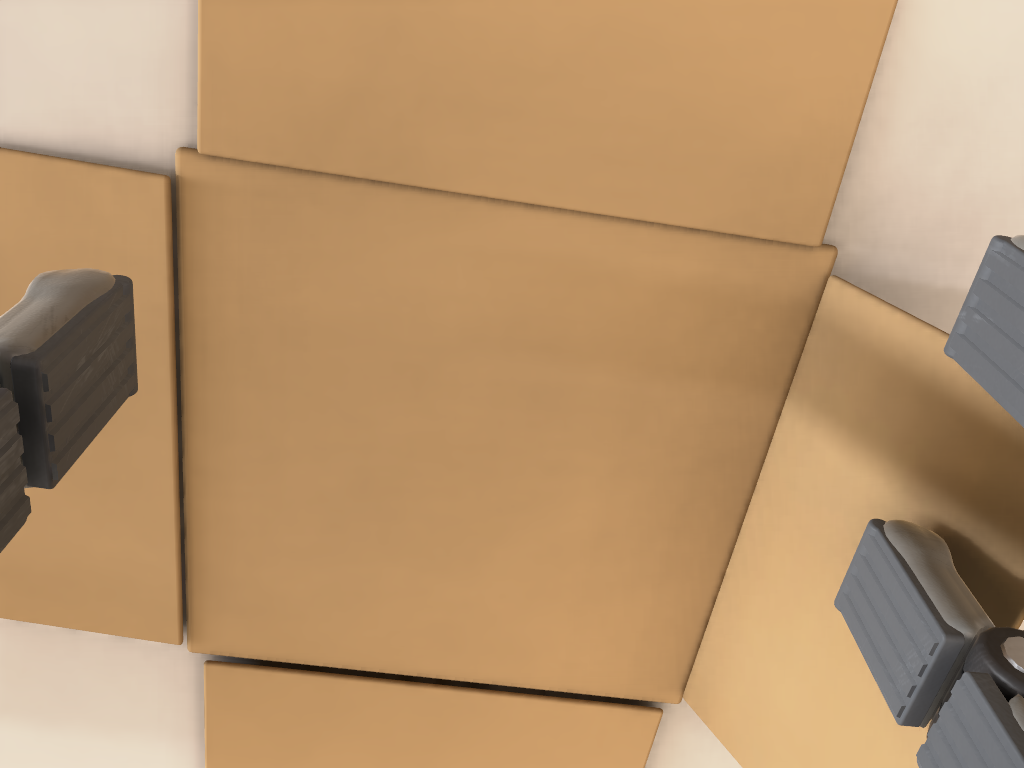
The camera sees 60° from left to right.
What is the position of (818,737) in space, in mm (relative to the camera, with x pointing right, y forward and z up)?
(67, 193, -77)

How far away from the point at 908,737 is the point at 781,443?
62 mm

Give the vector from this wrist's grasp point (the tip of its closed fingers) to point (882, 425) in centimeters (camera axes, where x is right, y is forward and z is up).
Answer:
(6.7, 2.2, -0.8)

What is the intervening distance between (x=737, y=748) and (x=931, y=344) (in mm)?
113

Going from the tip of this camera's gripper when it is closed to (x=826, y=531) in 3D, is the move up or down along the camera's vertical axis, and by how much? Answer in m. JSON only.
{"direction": "down", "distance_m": 0.030}

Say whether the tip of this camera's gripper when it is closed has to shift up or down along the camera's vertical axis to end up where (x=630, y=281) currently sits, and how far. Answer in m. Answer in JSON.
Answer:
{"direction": "up", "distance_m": 0.021}

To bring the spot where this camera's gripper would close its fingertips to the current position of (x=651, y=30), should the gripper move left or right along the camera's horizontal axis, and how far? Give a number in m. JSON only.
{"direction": "right", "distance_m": 0.021}

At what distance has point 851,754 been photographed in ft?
0.61

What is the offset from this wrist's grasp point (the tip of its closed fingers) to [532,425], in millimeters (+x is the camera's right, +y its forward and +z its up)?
(1, 47, -9)

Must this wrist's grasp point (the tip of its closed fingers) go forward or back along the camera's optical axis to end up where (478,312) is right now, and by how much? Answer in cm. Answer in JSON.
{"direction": "forward", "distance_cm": 3.4}

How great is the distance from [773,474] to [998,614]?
0.174 feet

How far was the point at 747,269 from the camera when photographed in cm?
17.7

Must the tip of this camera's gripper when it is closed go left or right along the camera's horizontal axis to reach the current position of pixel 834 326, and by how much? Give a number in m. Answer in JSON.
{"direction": "right", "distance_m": 0.061}

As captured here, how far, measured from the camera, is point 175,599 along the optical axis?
0.21 metres

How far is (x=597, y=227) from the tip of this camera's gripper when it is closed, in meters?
0.04

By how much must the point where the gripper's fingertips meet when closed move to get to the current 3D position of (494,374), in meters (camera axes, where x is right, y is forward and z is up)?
(-0.007, 0.041, 0.002)

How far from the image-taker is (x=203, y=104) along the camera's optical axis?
0.16m

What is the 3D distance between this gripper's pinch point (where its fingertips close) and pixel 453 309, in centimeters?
4.0

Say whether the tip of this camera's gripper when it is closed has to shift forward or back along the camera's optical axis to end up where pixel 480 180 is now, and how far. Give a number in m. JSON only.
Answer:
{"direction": "forward", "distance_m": 0.019}

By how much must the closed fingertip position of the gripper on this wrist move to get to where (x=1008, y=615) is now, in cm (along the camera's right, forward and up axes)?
(8.2, 0.5, -3.9)
